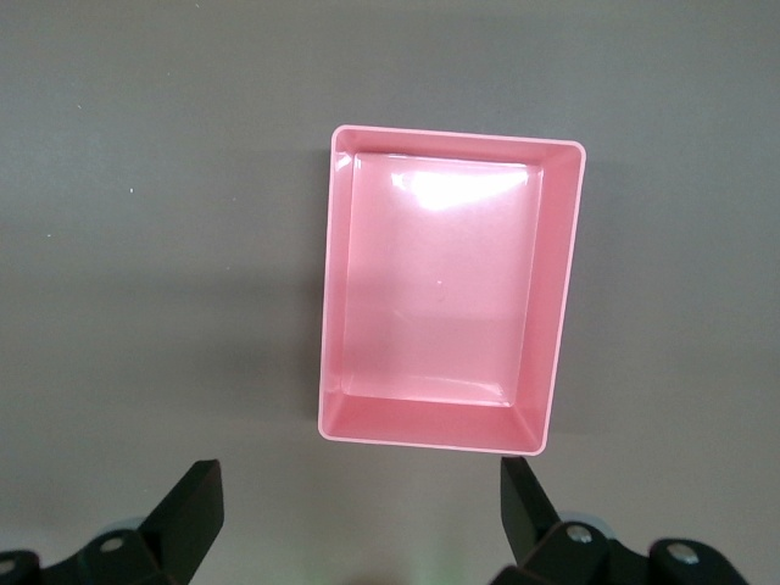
wrist view, how much up or down to line the jaws with the pink bin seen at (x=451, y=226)?
A) down 3.7 inches
B) up 3.7 inches
B)

Along the line the hand is pointing, how far ahead of the fingertips does the pink bin lie?
A) 15.8 inches
B) 34.2 inches
C) 73.9 inches
D) 159.6 inches
A)

In this picture, the pink bin is left of the gripper or right?
A) left
B) right
B)

